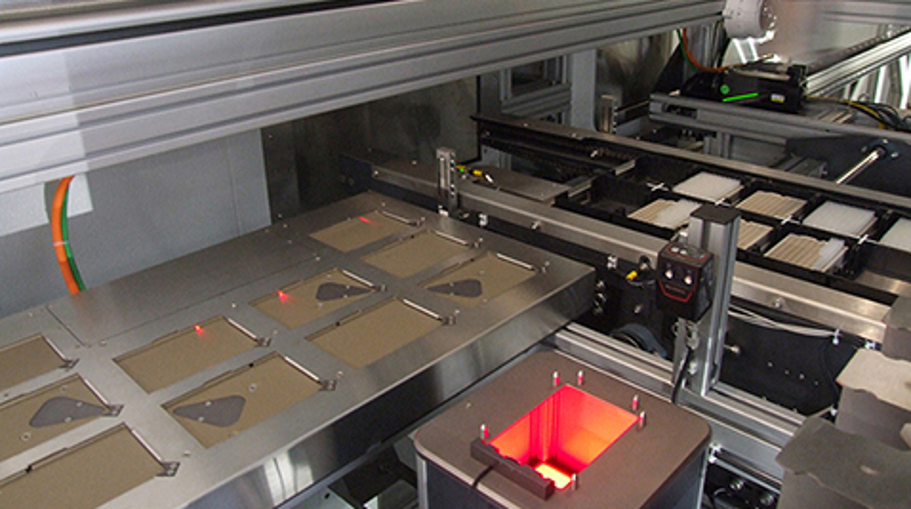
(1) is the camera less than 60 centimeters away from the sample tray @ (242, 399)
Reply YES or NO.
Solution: NO
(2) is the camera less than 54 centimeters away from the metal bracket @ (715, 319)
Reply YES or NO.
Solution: NO
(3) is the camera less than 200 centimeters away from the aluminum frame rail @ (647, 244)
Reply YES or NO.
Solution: YES
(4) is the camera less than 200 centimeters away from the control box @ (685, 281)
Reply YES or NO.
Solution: YES
